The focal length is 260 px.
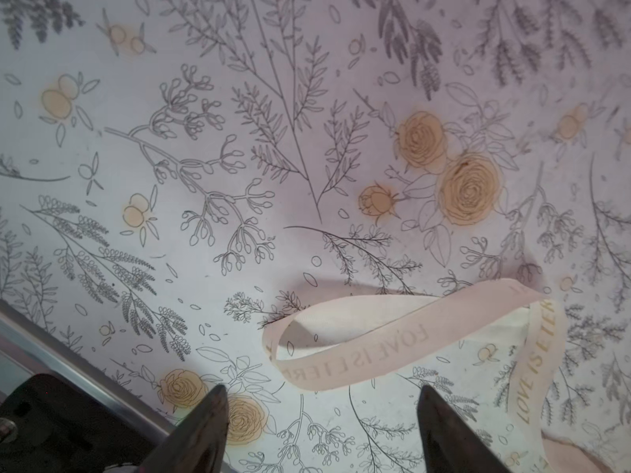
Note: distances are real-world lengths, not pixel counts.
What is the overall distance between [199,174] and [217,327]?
0.084 m

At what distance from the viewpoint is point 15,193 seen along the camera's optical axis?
14.0 centimetres

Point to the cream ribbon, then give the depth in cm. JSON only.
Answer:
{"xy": [365, 353], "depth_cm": 16.2}

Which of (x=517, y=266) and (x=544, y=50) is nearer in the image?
(x=544, y=50)

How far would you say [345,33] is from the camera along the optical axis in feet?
0.444

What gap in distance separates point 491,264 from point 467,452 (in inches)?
5.24

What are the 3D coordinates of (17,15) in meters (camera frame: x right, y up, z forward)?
(-0.132, 0.092, 0.127)

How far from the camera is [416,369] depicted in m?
0.177

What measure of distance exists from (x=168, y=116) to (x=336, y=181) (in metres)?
0.091

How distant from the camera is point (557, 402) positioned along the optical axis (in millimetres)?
191

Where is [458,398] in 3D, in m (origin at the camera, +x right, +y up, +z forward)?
(0.104, -0.110, 0.184)

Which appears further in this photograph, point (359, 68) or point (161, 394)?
point (161, 394)

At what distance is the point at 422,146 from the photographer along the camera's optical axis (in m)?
0.148

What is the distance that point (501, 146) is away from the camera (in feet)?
0.496

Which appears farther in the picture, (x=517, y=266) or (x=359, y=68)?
(x=517, y=266)

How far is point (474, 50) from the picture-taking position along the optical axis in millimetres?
141

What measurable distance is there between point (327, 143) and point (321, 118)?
12 mm

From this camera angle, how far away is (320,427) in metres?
0.180
